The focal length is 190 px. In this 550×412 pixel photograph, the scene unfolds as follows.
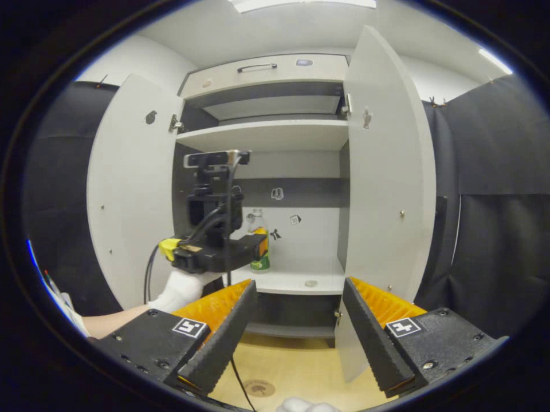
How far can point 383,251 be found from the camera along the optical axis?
0.192 m

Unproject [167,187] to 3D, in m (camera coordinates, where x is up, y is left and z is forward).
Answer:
(0.057, 0.287, 0.426)

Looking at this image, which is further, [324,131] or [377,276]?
[324,131]

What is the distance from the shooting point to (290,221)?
600mm

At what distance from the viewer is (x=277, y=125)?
0.386 metres

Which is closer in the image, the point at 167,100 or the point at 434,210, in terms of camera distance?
the point at 434,210

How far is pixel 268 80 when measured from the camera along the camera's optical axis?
1.276ft

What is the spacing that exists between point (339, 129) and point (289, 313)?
0.668m

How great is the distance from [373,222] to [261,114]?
24.80 inches

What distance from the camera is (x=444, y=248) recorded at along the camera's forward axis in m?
0.706

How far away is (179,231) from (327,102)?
2.149ft

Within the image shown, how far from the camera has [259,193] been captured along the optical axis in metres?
0.618

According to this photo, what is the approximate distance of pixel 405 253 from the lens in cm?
13.8

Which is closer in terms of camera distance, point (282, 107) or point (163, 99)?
point (163, 99)

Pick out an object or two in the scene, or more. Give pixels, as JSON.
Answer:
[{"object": "worktop", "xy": [307, 366]}, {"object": "coaster", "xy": [259, 388]}]

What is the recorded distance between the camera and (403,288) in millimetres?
130

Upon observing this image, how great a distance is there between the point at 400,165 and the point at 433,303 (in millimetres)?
1348

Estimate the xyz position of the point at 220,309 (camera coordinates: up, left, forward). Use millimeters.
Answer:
(-75, 38, 97)
